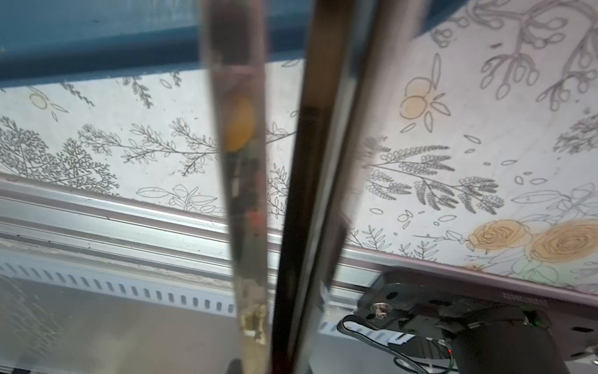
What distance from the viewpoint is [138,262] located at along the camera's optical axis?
227 millimetres

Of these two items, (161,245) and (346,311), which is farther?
(346,311)

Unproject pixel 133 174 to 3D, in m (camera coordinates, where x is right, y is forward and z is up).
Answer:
(-0.100, 0.168, 0.007)

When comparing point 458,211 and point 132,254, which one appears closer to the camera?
point 458,211

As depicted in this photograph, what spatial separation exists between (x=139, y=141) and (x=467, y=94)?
0.512ft

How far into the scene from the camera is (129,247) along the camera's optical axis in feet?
0.707

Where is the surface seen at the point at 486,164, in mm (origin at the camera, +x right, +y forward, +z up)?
(90, 159, 9)

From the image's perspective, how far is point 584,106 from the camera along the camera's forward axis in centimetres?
13.8

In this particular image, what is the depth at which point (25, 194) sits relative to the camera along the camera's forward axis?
18.1cm

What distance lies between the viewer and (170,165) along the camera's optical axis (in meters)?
0.163

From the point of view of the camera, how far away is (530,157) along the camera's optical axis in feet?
0.509

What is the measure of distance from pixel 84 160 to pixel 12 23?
0.071 meters

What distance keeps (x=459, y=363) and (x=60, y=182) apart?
294 mm

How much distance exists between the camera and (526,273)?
216 mm

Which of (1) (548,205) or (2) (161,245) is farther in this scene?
(2) (161,245)

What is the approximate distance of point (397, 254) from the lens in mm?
209

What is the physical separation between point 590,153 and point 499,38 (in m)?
0.076
